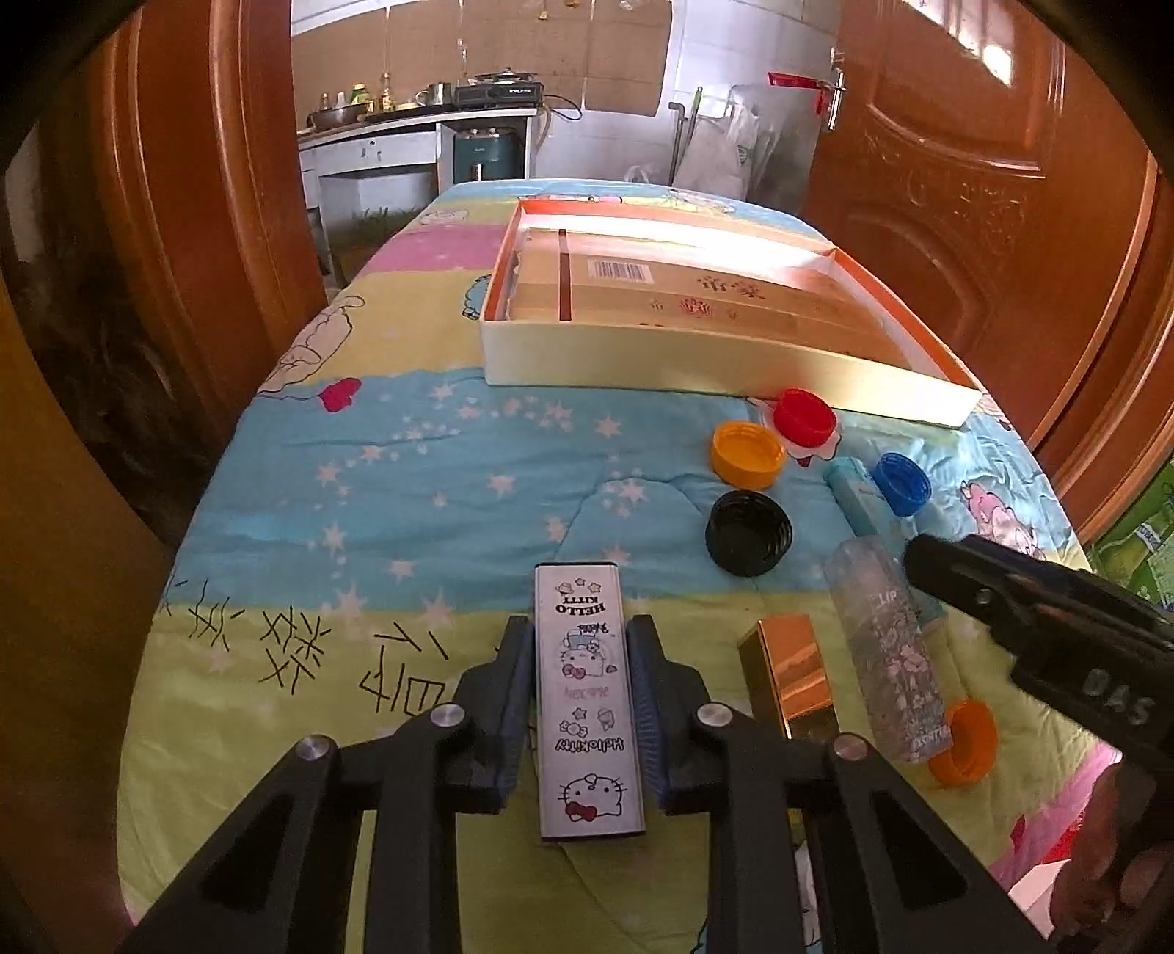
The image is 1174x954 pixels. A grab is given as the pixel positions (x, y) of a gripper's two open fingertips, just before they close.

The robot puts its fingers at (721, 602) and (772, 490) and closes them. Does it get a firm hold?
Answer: No

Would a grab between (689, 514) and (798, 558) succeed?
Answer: Yes

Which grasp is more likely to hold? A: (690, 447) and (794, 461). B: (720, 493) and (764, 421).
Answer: A

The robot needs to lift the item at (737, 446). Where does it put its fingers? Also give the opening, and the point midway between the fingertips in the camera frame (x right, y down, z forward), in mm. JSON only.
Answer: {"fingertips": [[688, 426], [801, 486]], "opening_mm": 52, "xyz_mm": [66, -23, 173]}

